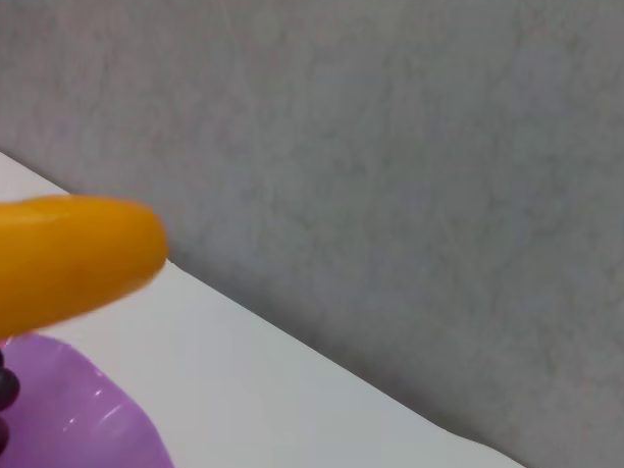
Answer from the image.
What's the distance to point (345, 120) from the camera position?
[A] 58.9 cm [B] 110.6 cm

[A] 58.9 cm

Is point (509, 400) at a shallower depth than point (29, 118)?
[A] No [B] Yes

[B] Yes

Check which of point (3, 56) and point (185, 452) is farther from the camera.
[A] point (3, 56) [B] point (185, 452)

[A] point (3, 56)

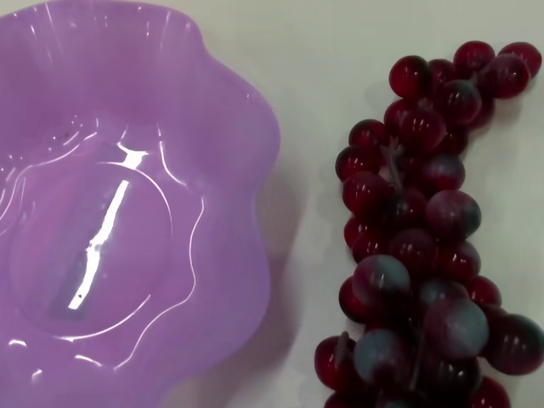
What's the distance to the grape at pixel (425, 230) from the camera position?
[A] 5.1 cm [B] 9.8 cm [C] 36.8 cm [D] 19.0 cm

[D] 19.0 cm

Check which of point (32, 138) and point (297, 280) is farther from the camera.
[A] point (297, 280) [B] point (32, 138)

[B] point (32, 138)

